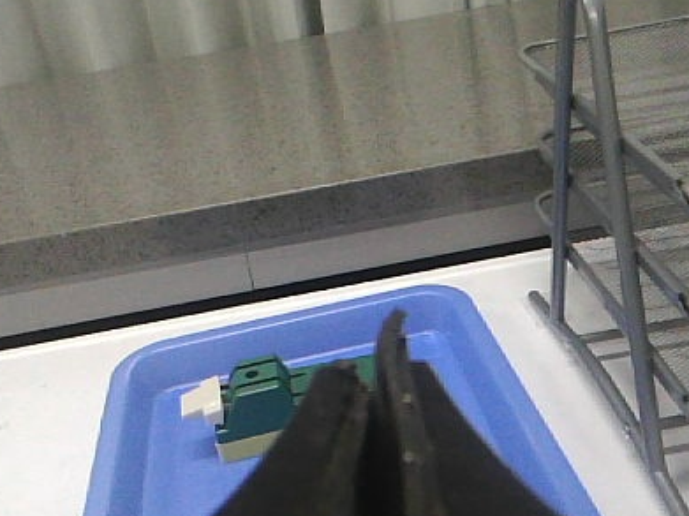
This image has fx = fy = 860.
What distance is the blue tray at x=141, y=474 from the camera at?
55 cm.

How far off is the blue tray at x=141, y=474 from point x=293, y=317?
Looks like 16 cm.

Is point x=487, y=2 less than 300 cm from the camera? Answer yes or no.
yes

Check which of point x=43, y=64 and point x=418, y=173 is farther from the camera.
Probably point x=43, y=64.

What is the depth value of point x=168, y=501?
Estimated at 53 cm.

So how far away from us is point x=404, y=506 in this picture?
It's about 9 cm away.

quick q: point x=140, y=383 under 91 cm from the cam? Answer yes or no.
yes

